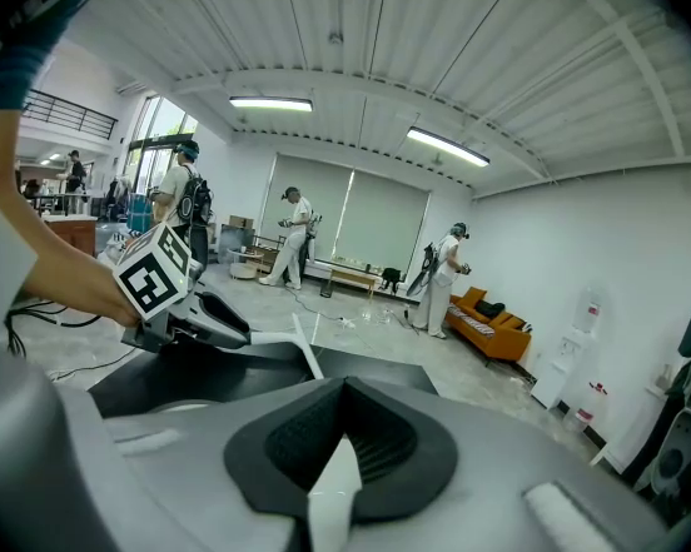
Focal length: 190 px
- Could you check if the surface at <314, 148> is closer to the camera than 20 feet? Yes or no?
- Yes
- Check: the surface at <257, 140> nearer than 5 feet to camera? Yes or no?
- No
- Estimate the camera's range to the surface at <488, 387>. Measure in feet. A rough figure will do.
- 5 feet
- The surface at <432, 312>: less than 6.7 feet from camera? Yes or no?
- No
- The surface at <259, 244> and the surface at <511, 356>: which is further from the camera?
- The surface at <259, 244>
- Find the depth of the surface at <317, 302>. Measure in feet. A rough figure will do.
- 10 feet
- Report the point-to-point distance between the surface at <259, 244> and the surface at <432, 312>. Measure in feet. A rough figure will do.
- 13 feet
